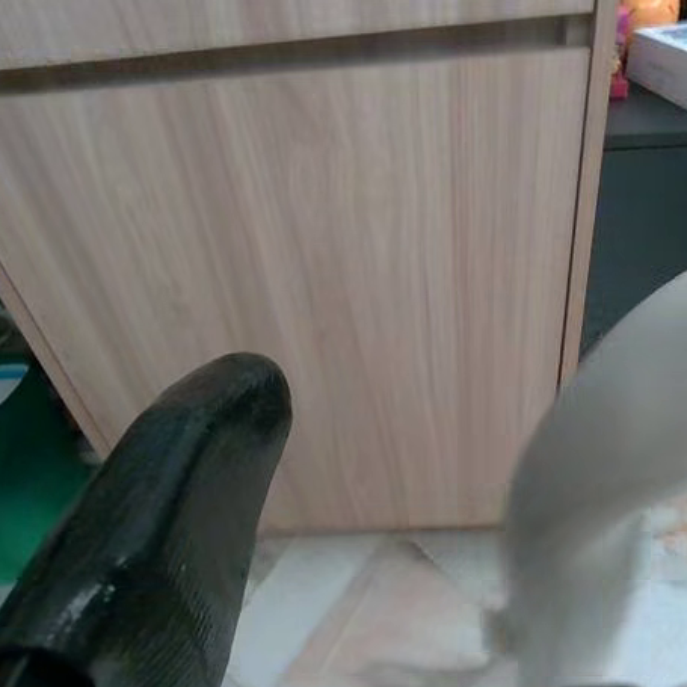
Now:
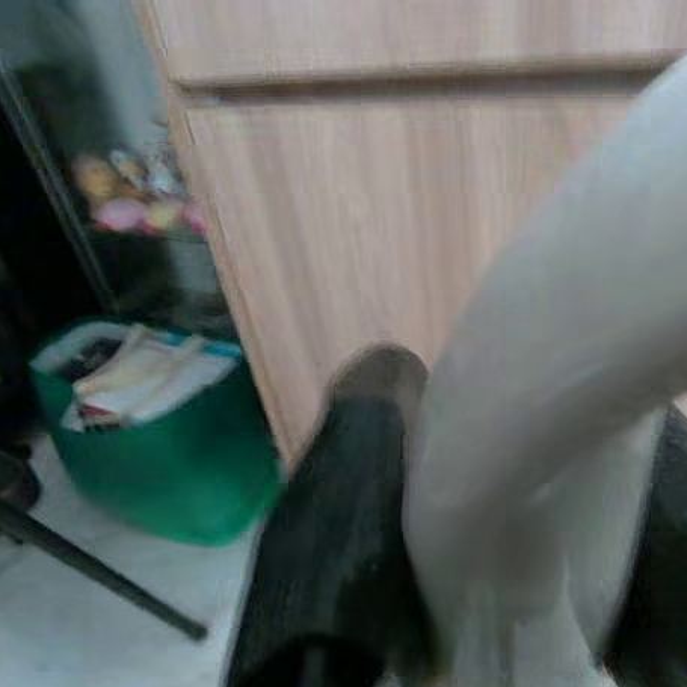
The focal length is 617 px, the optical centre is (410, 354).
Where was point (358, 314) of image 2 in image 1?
[148, 292]
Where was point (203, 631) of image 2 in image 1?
hidden
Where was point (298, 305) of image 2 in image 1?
[83, 295]
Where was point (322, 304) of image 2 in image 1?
[108, 289]
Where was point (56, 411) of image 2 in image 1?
out of view
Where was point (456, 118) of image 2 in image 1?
[203, 94]
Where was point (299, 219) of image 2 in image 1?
[67, 208]
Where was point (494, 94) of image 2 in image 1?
[232, 70]
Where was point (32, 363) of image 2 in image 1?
out of view
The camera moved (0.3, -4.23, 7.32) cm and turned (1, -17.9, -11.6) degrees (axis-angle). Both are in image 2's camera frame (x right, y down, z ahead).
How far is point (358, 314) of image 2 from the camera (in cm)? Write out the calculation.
Same point in image 1: (148, 292)
Lens distortion: small
With the camera's turn undone = (148, 292) rotated by (-1, 17.9, 11.6) degrees = (369, 278)
Parallax in y = 278 - 314 = -36 px
Pixels from centre = 278 - 354 = -76 px
Depth = (focal length * move down - pixels from centre * move ahead) / parallax = (617 * (-4.23) - (-76) * 7.32) / (-36) = (-2609.91 - (-556.32)) / (-36) = -2053.59 / (-36) = 57.0 cm
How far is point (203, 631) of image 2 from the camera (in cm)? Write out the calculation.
Same point in image 1: hidden, so can't triangulate
Depth ~ 81.8 cm
